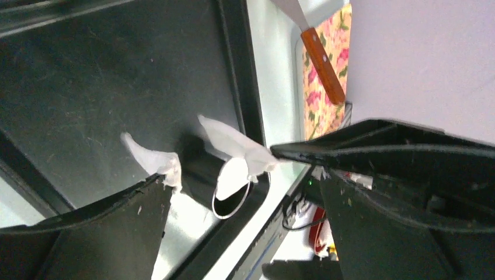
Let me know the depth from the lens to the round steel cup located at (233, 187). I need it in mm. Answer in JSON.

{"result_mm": 312}

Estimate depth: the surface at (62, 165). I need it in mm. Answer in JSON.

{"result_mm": 186}

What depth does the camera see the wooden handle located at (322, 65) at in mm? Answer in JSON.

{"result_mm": 345}

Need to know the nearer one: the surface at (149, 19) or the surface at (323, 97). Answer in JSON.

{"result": "surface at (149, 19)"}

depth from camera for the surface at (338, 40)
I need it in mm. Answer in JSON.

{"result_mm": 538}

